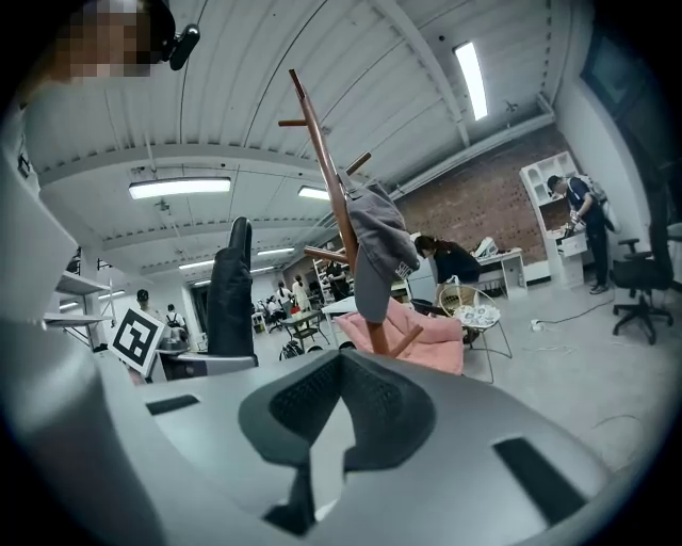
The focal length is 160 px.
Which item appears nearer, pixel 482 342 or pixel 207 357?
pixel 207 357

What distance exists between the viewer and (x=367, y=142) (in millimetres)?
1939

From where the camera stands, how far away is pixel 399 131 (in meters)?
1.801

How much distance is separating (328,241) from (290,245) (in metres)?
1.222

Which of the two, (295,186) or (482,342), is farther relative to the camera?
(295,186)

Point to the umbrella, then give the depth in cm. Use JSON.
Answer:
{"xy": [229, 287], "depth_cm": 19.3}

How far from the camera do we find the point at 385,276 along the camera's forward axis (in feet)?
0.864

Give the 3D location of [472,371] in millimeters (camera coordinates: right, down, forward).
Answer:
(1116, 865, 1015)

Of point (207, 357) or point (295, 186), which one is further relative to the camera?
point (295, 186)

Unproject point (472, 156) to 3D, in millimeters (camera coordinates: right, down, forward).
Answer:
(2301, -2018, 2007)

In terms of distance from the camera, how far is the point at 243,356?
0.172 metres

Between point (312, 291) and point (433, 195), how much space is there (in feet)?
14.018

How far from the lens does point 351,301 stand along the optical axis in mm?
2083

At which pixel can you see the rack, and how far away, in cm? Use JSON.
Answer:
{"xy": [336, 191], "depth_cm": 30.4}

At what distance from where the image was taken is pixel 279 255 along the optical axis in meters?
4.963

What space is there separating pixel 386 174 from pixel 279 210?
7.617ft

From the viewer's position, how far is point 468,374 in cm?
100.8

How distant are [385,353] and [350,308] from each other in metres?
1.488

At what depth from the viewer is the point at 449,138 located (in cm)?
195.9
